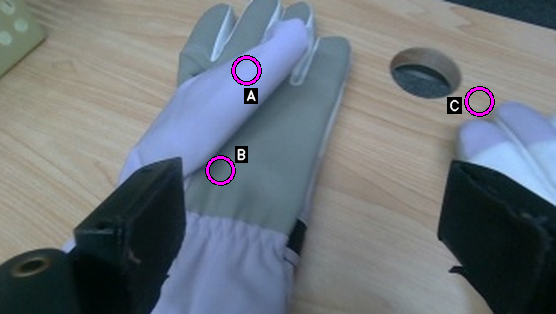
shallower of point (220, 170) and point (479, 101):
Point (220, 170).
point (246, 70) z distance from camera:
0.20 m.
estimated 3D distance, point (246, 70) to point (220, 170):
0.05 m.
